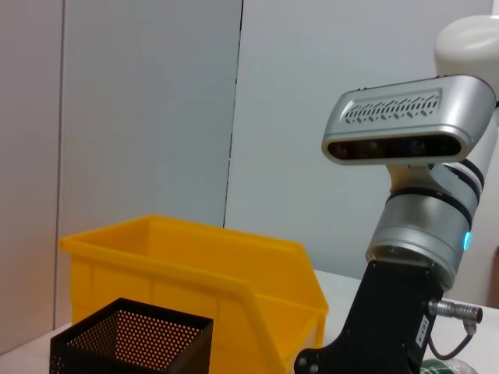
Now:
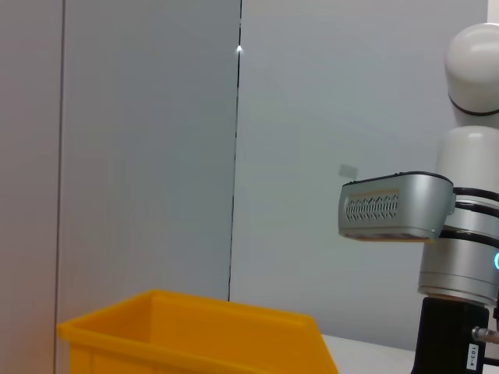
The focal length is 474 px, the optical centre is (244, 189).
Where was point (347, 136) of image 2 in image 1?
[349, 77]
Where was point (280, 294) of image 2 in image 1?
[273, 231]
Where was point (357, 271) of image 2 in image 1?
[349, 212]
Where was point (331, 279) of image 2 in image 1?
[324, 218]
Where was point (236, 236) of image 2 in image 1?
[233, 173]
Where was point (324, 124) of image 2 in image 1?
[328, 63]
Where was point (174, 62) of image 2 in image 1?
out of view
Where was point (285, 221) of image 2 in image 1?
[282, 161]
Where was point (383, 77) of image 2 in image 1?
[390, 16]
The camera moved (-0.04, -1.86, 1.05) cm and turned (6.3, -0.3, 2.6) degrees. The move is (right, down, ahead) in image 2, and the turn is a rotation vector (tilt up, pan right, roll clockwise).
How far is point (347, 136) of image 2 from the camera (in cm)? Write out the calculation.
Same point in image 1: (349, 77)
Lens distortion: small
Without the rotation = (349, 77) rotated by (-6.3, 0.3, -2.6) degrees = (346, 126)
Disparity in y = 126 − 136 = -10 px
Pixels from centre = 126 − 189 = -63 px
Depth = (focal length × move down − pixels from centre × move ahead) / disparity = (474 × (-1.86) − (-63) × 1.05) / (-10) = (-881.64 − (-66.15)) / (-10) = -815.49 / (-10) = 81.5 cm
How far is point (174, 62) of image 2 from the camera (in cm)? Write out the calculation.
Same point in image 1: out of view, so can't triangulate
Depth ≈ 66.2 cm
